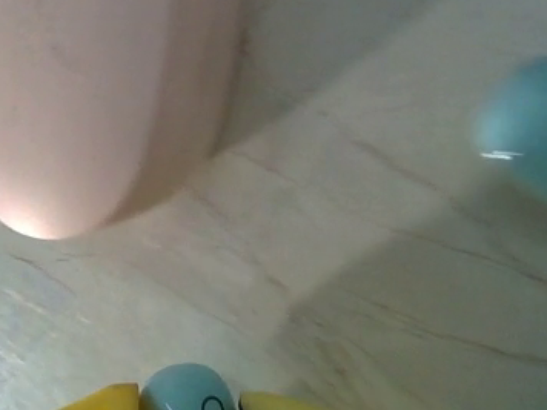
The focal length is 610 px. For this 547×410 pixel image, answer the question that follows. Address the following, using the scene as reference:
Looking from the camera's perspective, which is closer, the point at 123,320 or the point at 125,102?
the point at 125,102

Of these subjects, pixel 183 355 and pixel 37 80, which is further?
pixel 183 355

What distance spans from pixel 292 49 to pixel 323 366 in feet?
0.155

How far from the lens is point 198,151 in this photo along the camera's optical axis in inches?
3.35

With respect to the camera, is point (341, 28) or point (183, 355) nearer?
point (341, 28)

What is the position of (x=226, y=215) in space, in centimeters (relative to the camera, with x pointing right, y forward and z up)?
(-0.8, 9.6, -0.2)

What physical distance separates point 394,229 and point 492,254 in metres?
0.012

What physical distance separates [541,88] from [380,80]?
21 millimetres

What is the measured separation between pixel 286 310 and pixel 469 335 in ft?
0.085

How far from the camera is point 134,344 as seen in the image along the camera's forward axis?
0.109 metres

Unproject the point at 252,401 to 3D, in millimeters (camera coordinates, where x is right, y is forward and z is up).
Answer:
(-3, 85, -27)

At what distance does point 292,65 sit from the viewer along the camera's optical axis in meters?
0.087

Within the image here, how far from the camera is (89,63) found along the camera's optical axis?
0.227ft

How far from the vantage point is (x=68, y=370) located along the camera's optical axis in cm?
11.7

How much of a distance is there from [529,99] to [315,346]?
4.6cm

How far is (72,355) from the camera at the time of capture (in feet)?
0.380

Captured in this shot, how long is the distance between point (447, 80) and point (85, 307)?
75 millimetres

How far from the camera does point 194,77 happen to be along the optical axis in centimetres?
7.5

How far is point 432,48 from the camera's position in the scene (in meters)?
0.079

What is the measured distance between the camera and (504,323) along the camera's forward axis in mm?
82

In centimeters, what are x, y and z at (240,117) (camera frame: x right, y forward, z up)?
(-0.5, 9.2, 1.3)
